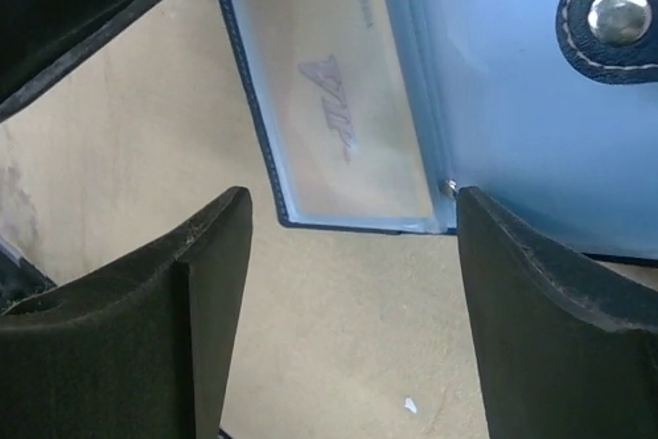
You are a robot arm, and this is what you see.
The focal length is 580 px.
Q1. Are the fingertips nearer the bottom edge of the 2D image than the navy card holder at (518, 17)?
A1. yes

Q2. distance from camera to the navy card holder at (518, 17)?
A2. approximately 12.7 cm

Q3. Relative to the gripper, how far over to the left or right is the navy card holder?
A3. 3.7 cm right

